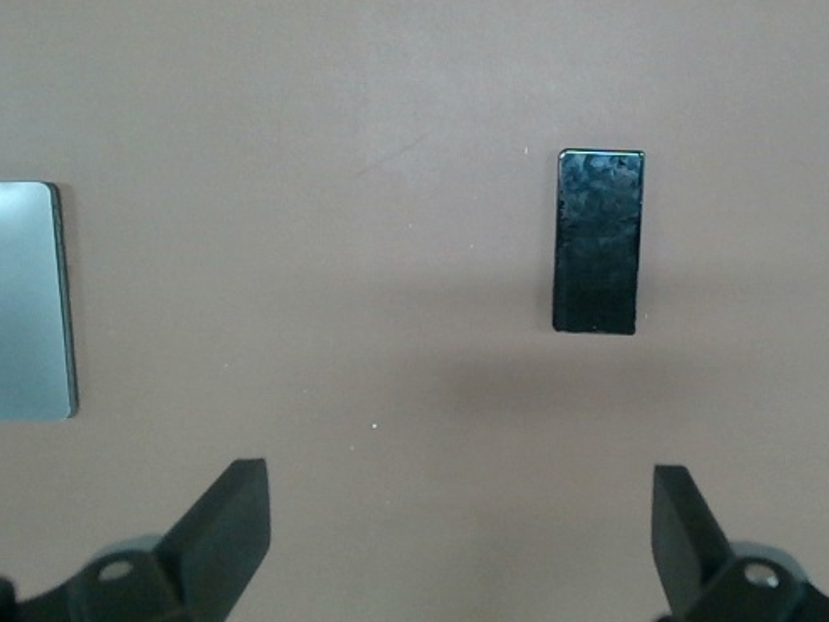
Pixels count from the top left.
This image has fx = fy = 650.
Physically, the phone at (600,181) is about 0.156 meters in length.
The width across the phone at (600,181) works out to 0.070 meters.
